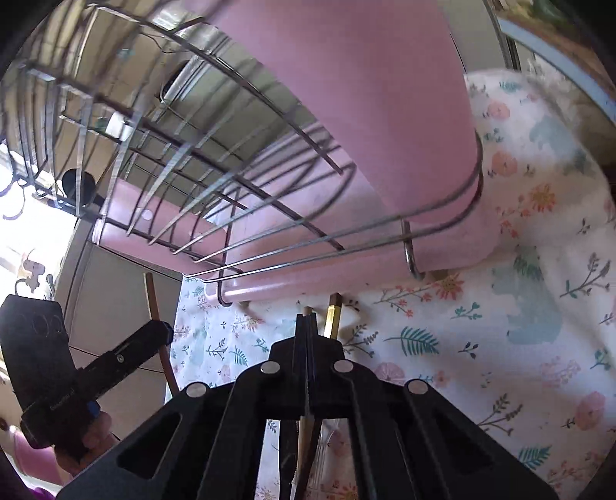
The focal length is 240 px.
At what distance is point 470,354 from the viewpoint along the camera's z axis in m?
0.10

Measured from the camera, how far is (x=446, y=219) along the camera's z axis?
0.305 ft

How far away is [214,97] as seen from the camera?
2.575 ft

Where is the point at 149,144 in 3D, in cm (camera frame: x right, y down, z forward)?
(-65.7, -48.9, 73.9)

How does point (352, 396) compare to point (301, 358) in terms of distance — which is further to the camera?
point (301, 358)

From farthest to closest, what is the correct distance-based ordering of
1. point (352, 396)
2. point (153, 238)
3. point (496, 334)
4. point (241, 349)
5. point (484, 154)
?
point (241, 349), point (153, 238), point (484, 154), point (496, 334), point (352, 396)

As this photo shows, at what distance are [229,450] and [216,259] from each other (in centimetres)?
17.8

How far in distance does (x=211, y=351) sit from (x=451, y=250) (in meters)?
0.25

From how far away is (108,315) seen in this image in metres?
0.57

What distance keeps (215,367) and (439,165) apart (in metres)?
0.26

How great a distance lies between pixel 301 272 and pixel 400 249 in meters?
0.07

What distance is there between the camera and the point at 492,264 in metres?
0.10

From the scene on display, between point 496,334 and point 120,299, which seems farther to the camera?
point 120,299

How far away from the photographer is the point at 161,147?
785 mm

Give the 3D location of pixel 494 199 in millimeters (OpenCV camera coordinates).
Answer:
(118, -39, 110)

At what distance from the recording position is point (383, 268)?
0.390 ft

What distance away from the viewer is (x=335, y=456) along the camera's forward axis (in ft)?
0.38

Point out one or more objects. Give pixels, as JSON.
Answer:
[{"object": "yellow band", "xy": [333, 314]}, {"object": "floral cloth", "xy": [520, 346]}]
